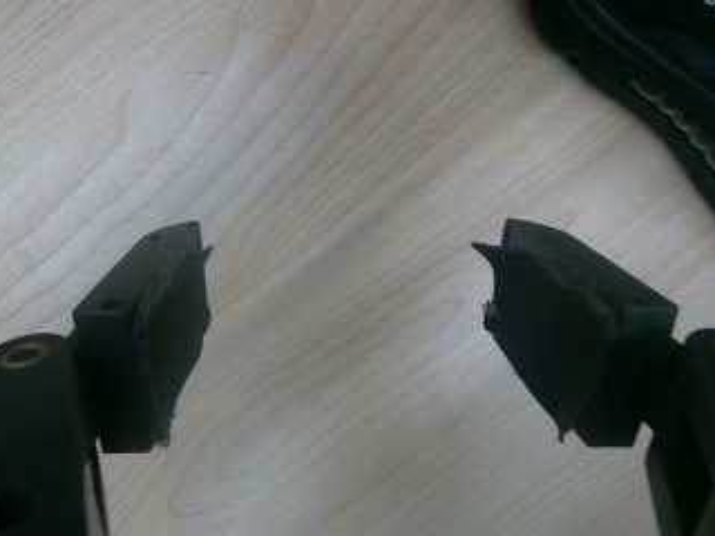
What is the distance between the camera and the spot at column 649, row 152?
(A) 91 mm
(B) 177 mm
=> (B) 177 mm
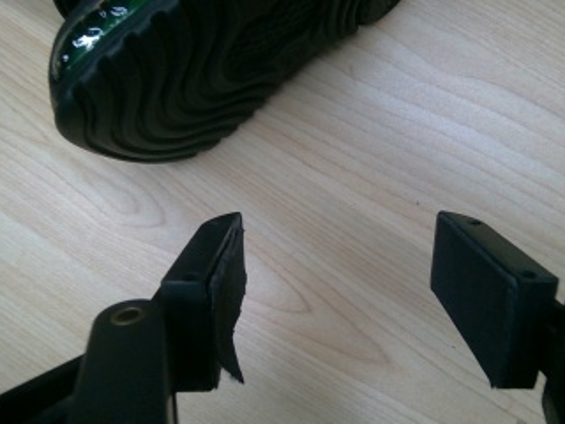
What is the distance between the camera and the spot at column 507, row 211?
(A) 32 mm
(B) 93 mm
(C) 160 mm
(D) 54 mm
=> (C) 160 mm
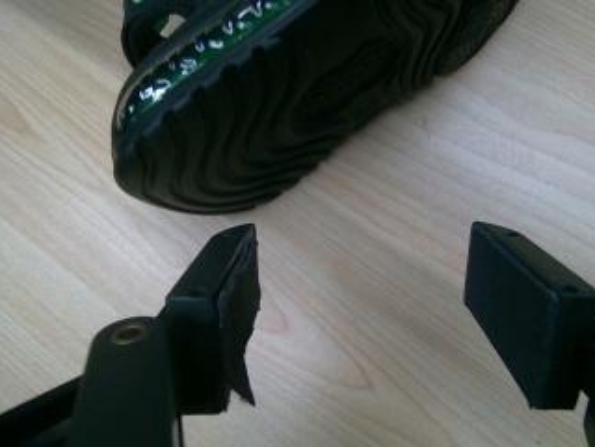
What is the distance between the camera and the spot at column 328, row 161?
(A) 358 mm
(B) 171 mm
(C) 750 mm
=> (B) 171 mm
